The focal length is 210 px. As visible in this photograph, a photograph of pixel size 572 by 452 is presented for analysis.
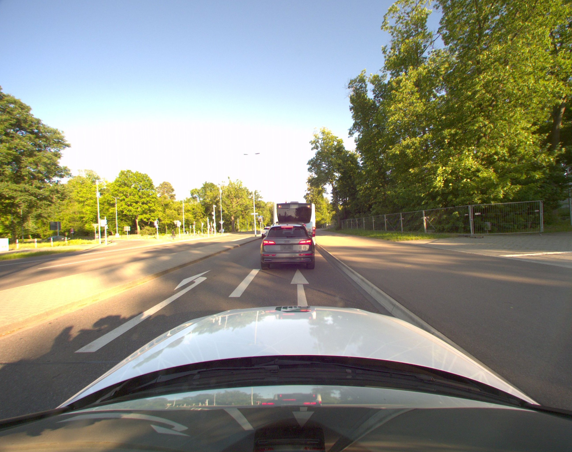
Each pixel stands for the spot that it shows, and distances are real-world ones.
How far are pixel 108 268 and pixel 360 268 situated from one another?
8635mm

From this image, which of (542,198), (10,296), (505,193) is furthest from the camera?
(542,198)

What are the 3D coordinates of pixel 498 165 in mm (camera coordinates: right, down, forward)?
(14008, -3901, 14373)

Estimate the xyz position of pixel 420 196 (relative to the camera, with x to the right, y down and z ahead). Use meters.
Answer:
(11.35, -2.44, 18.54)

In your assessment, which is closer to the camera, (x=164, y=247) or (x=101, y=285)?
(x=101, y=285)

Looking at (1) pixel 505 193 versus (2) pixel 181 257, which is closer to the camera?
(2) pixel 181 257

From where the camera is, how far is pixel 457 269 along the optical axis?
18.7 feet

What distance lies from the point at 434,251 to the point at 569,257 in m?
3.38

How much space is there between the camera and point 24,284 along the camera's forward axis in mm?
6064

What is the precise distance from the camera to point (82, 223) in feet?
226

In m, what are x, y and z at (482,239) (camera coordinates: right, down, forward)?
(10.61, 0.80, 11.79)

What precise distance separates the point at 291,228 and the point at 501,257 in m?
6.66

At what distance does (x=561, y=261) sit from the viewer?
578 cm

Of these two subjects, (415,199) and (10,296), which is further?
(415,199)

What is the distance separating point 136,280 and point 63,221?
297ft

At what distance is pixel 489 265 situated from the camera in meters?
5.91

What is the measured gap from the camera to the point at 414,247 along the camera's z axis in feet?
34.4

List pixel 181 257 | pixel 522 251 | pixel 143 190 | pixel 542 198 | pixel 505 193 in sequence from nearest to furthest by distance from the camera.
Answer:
pixel 522 251, pixel 181 257, pixel 505 193, pixel 542 198, pixel 143 190

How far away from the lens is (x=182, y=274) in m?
7.02

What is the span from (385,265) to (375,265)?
312 millimetres

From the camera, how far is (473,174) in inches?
617

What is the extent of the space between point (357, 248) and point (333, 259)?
286 cm

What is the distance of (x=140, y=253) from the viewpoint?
13604 mm
